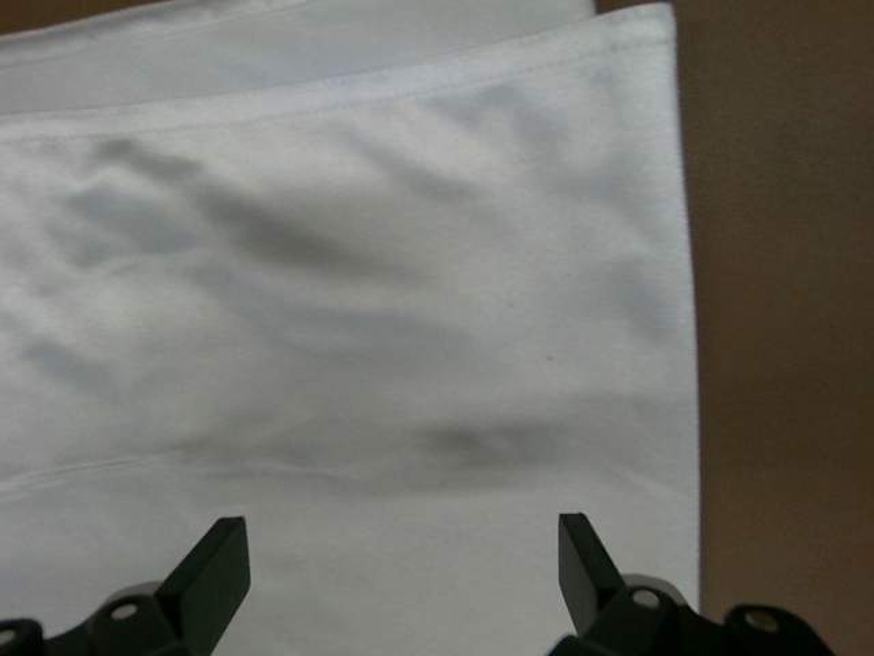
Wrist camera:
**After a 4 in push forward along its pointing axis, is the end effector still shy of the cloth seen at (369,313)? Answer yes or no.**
no

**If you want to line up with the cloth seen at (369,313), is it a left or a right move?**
left

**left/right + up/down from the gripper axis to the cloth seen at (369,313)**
left: 0.6 in and up: 2.4 in

